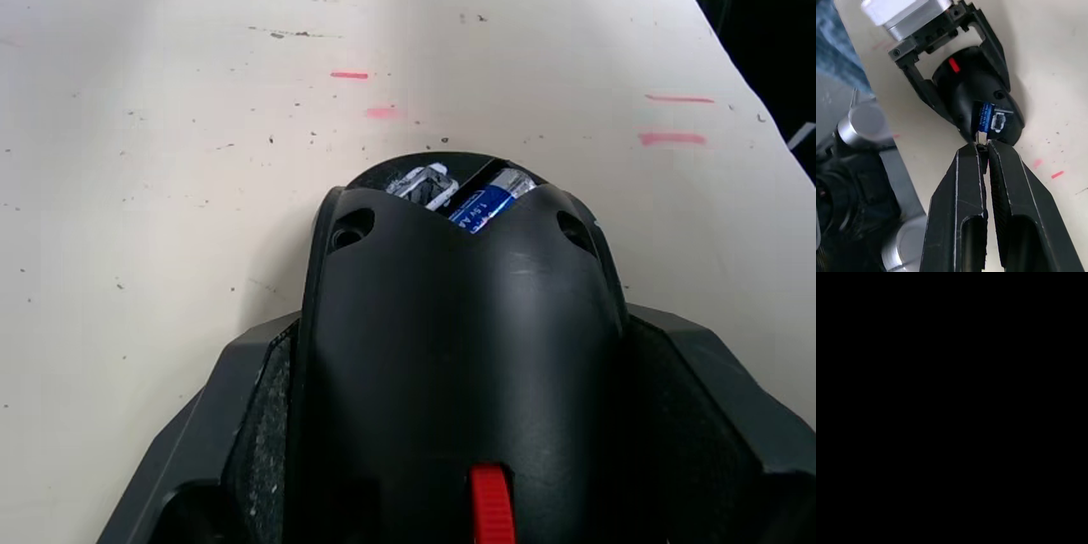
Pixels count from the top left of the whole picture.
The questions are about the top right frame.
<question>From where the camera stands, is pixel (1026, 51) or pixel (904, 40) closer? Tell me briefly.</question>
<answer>Pixel (904, 40), by the look of it.</answer>
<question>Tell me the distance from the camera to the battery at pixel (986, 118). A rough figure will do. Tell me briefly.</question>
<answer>That's 20 centimeters.</answer>
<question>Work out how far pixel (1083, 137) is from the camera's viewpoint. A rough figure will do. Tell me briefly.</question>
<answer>Roughly 19 centimeters.</answer>
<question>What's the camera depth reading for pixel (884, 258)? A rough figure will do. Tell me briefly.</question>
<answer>Maybe 40 centimeters.</answer>
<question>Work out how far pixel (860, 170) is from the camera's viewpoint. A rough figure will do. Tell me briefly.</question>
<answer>I'd say 41 centimeters.</answer>
